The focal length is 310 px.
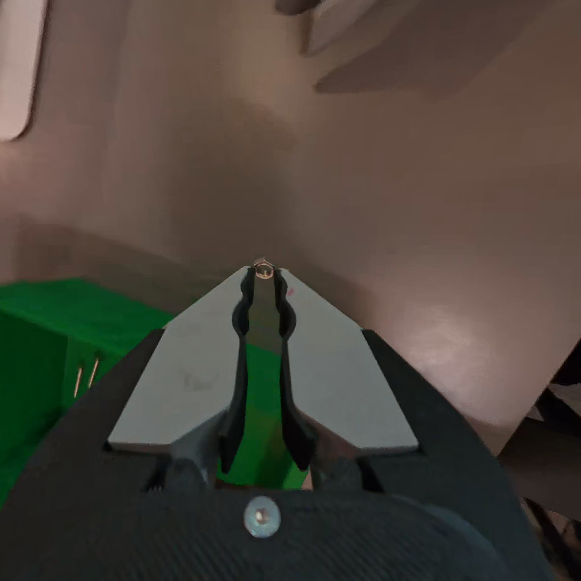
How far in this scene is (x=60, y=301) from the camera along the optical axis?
23.5 cm

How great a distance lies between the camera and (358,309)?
0.882 feet

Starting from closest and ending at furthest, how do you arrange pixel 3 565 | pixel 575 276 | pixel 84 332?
pixel 3 565 < pixel 84 332 < pixel 575 276

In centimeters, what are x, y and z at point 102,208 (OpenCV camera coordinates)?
(-17.9, -7.7, 28.3)

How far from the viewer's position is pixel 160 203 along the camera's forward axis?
0.273m

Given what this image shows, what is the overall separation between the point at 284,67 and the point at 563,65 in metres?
0.177

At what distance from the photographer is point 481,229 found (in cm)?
24.1

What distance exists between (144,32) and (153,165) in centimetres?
9.7

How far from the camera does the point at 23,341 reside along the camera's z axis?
0.271 meters

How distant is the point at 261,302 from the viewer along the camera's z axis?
281mm

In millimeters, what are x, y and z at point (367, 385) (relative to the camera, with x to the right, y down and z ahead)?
(19, 24, 78)

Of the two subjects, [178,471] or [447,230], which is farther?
[447,230]

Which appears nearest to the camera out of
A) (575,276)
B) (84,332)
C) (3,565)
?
(3,565)

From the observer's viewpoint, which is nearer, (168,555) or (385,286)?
(168,555)

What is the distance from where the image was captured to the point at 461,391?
0.272m

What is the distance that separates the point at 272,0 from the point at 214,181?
0.129m

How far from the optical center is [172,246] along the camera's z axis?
0.923 ft

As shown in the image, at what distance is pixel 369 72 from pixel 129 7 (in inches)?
7.62

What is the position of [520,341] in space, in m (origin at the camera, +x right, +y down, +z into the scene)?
(0.176, 0.040, 0.255)

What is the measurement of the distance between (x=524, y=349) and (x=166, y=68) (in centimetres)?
35.8

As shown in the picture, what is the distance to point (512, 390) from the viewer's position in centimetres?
26.5

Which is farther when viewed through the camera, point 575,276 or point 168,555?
point 575,276

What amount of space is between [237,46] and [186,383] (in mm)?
262
